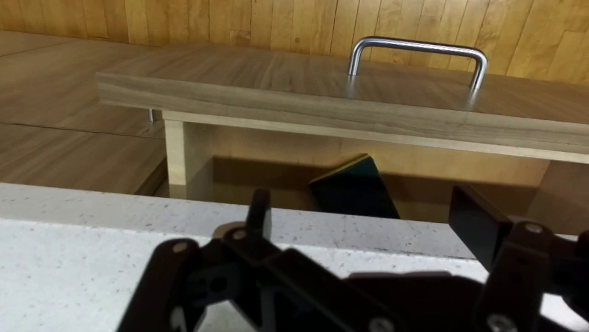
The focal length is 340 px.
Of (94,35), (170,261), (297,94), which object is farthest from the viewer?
(94,35)

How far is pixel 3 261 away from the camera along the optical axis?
0.676 ft

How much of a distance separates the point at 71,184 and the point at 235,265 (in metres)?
0.25

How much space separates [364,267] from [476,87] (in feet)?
0.57

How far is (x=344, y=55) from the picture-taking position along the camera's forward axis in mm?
964

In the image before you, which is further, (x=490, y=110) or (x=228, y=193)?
(x=228, y=193)

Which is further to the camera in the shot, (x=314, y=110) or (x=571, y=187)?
(x=571, y=187)

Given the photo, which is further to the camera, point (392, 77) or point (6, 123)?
point (6, 123)

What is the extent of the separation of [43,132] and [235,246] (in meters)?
0.37

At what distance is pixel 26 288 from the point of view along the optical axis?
21.6 centimetres

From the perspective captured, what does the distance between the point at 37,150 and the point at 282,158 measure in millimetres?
241

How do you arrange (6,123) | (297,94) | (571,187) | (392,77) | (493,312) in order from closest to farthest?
(493,312) → (297,94) → (392,77) → (571,187) → (6,123)

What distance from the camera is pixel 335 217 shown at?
225 mm

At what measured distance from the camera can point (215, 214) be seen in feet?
0.71

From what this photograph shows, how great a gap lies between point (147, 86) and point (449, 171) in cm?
29.1

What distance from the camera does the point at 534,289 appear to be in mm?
78

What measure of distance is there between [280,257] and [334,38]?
93.6 centimetres

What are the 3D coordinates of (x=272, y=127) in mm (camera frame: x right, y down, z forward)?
(-16, -22, 215)

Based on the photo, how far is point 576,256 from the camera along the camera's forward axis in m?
0.11

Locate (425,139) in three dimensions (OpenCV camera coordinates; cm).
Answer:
(8.3, -1.4, 21.8)

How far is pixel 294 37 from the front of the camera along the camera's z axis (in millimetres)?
944

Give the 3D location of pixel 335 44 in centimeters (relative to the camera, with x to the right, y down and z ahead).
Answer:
(10.6, -33.1, 95.2)

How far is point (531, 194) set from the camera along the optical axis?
0.35 m
